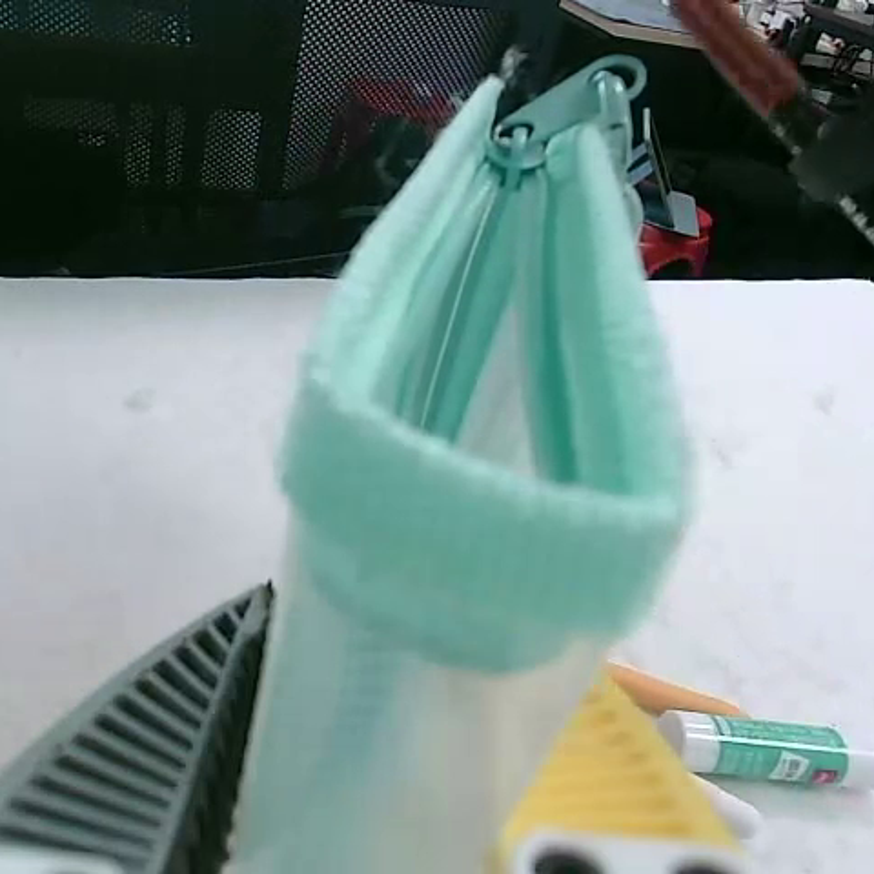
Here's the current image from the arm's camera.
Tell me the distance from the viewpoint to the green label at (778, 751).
About 29.0 centimeters
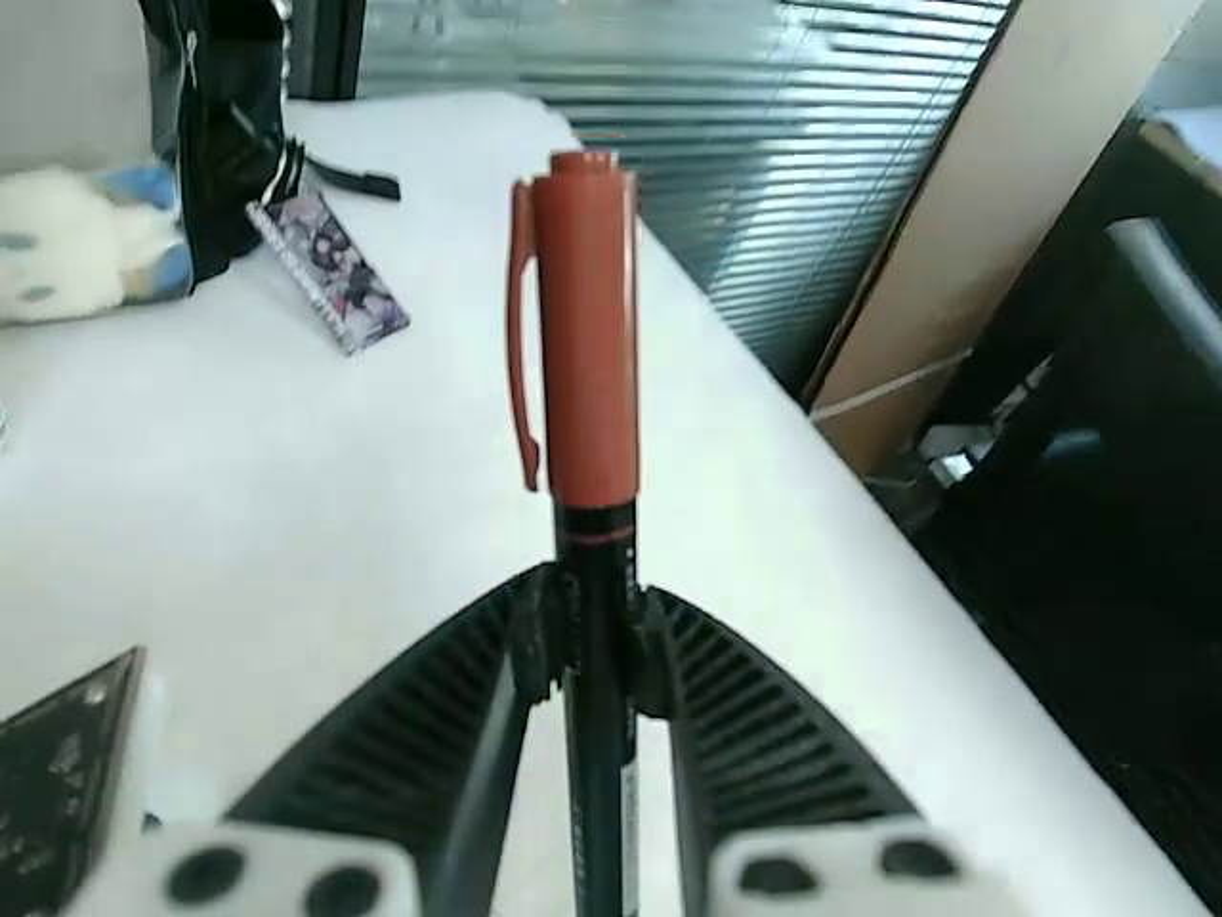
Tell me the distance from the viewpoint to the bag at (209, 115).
About 44.9 centimeters
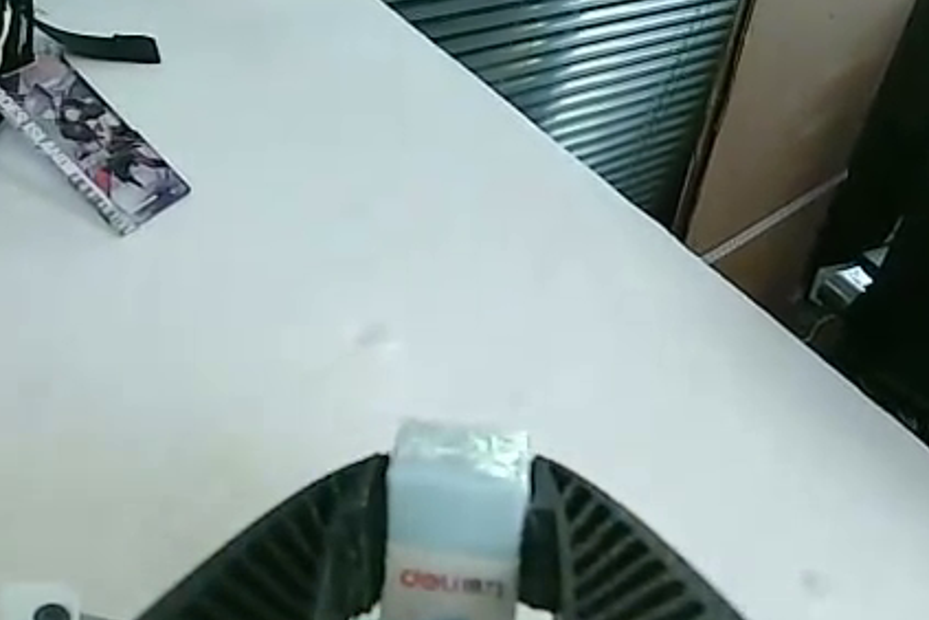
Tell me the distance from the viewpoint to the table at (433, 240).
About 55.3 centimeters
